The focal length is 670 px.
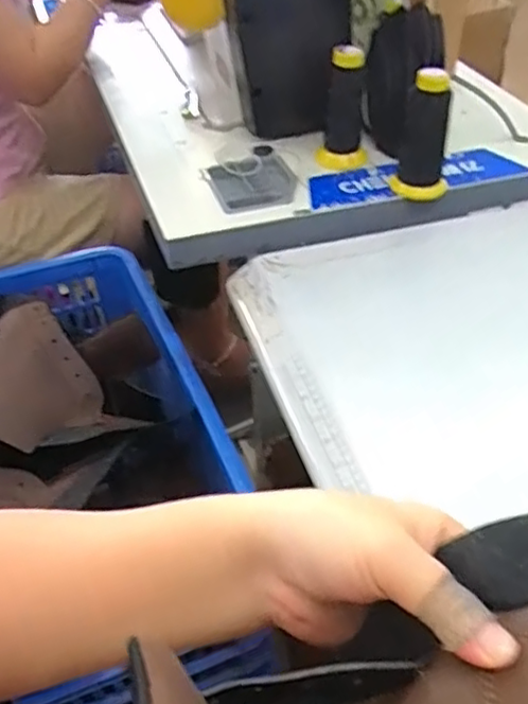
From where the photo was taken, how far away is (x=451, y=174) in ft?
2.482

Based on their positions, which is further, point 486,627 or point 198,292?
point 198,292

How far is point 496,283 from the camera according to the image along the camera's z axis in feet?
2.281

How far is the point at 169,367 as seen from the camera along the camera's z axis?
82.6 cm

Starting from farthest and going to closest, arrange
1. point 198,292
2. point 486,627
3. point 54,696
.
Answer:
point 198,292 → point 54,696 → point 486,627

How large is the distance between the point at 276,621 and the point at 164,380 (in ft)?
1.892

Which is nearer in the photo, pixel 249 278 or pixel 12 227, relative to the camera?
pixel 249 278

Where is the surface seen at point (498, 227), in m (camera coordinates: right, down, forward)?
(0.248, -0.130, 0.711)

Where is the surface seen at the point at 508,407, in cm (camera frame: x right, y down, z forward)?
(26.8, 6.1, 72.1)

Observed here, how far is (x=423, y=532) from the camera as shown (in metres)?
0.269

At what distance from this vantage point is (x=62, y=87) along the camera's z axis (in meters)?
0.972

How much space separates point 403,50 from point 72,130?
54.0 centimetres

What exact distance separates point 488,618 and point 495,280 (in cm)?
51.6

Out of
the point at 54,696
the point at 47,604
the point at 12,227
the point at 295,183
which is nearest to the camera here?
the point at 47,604

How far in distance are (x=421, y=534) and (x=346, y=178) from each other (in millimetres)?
567

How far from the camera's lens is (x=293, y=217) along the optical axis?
2.312 feet

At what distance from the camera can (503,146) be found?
0.822m

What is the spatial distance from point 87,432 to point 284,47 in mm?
464

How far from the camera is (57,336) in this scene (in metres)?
0.707

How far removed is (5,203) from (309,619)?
87.1cm

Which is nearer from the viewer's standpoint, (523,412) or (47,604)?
(47,604)

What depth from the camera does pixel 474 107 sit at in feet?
2.938

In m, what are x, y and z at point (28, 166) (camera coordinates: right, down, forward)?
(-0.365, -0.284, 1.087)
